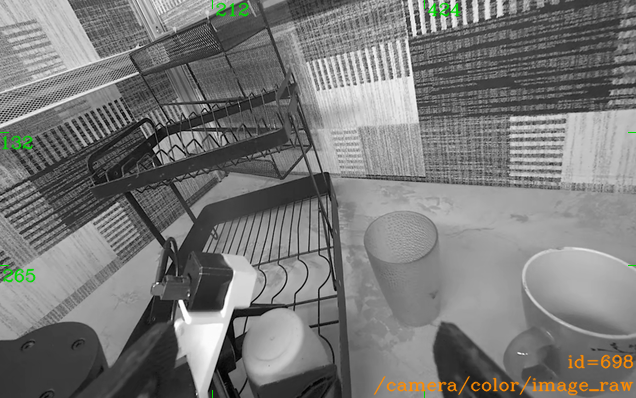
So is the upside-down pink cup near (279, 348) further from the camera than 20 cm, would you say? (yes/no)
yes

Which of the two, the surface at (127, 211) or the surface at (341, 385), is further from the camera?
the surface at (127, 211)

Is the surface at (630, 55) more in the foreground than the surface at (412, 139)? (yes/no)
yes

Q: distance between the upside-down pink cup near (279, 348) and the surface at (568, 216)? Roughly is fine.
43 cm

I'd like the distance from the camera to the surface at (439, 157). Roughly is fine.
58 cm

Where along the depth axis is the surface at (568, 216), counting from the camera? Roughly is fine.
44 cm

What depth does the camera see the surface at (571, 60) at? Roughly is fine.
41 cm

